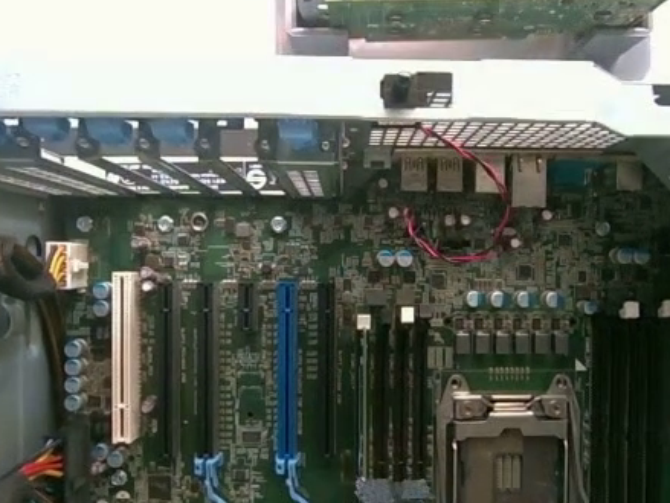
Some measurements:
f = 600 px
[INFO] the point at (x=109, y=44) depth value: 0.330 metres
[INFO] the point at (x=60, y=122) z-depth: 0.202 metres
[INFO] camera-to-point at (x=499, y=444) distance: 0.311 metres
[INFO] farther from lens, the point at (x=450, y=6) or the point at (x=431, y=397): the point at (x=431, y=397)
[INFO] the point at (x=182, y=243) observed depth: 0.320 metres
